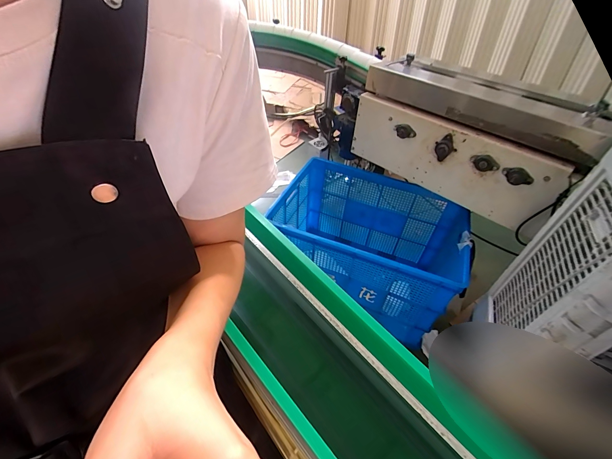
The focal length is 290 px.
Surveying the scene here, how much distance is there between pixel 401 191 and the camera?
1.355 metres

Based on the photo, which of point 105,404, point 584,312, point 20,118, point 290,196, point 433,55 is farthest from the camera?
point 433,55

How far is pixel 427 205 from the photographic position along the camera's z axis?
1.346 meters

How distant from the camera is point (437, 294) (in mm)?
1039

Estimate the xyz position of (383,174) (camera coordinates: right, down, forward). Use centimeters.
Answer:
(37.8, -27.1, 142.6)

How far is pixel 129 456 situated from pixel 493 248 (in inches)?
56.88

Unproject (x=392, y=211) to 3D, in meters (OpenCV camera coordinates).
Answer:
(0.436, -0.089, 1.460)

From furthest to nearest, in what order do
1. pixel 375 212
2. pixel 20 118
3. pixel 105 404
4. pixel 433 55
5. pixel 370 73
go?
pixel 433 55
pixel 375 212
pixel 370 73
pixel 105 404
pixel 20 118

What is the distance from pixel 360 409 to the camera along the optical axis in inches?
14.09

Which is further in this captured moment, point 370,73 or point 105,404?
point 370,73

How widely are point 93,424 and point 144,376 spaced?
0.561ft

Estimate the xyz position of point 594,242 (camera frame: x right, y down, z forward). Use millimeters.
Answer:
(596, 28, 601)

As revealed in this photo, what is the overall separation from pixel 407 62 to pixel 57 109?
49.52 inches

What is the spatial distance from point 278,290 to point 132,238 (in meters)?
0.310

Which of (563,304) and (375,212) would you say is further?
(375,212)

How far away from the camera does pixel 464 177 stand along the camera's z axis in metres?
1.051

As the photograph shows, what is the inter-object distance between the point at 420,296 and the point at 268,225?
0.843m

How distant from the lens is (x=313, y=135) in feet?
7.192

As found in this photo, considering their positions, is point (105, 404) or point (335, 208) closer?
point (105, 404)

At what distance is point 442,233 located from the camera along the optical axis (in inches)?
53.72

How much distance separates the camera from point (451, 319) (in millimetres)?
1321

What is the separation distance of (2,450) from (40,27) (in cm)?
27.2

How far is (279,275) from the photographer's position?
48.2 cm
